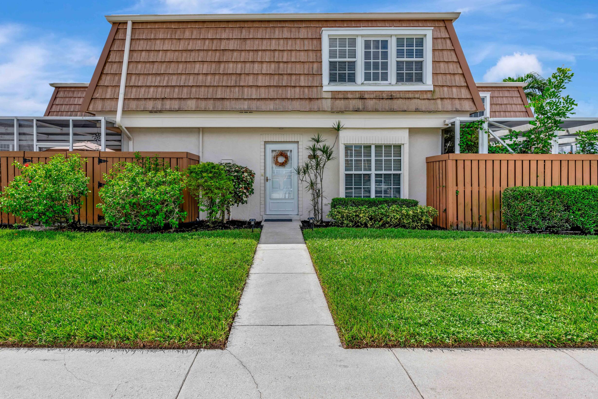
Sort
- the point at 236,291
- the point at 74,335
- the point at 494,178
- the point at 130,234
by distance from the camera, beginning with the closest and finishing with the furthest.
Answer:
the point at 74,335
the point at 236,291
the point at 130,234
the point at 494,178

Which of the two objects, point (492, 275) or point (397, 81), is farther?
point (397, 81)

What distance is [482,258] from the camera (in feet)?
19.1

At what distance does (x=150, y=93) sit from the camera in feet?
31.9

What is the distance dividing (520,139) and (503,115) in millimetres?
3669

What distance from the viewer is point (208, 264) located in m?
5.22

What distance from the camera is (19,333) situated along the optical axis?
118 inches

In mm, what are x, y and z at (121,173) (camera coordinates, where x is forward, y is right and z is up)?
(7917, -4018, 596)

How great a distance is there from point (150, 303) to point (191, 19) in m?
9.25

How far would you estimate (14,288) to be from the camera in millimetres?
4049

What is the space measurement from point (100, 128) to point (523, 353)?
10850 millimetres

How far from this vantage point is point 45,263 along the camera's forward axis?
5087 millimetres

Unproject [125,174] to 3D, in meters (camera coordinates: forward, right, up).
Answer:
(7.74, -3.83, 0.54)

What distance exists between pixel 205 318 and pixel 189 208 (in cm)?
618

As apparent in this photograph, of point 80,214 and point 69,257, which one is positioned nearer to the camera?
point 69,257

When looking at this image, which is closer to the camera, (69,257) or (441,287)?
(441,287)

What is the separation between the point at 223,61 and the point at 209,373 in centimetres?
924

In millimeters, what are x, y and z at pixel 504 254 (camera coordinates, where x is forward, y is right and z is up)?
(6122, 3301, -877)

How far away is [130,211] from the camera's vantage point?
7.74 meters

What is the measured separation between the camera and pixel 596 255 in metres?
6.20

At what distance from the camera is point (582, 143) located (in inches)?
401

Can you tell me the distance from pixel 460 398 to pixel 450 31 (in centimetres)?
1063

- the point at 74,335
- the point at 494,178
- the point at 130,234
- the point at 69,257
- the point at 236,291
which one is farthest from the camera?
the point at 494,178
